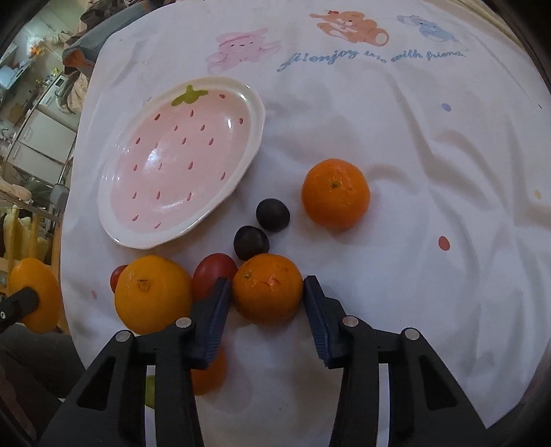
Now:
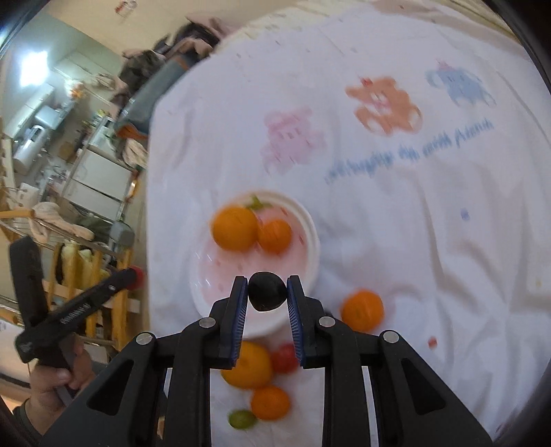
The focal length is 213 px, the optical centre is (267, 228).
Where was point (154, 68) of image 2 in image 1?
[117, 10]
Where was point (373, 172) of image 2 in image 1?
[332, 60]
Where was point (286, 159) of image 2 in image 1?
[233, 60]
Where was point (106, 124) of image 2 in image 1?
[58, 83]
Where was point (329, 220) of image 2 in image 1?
[278, 99]
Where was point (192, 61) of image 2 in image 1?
[156, 6]
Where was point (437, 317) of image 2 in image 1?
[441, 210]
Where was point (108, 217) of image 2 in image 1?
[50, 181]
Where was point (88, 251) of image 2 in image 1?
[28, 218]
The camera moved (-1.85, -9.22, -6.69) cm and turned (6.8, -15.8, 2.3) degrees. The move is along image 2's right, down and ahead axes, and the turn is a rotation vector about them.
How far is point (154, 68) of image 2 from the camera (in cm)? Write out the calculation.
Match in image 1: (117, 10)
Lens distortion: too large to triangulate
Estimated depth ≈ 56.4 cm
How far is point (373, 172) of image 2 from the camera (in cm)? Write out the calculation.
Match in image 1: (332, 60)
Lens distortion: too large to triangulate
Estimated depth ≈ 22.9 cm
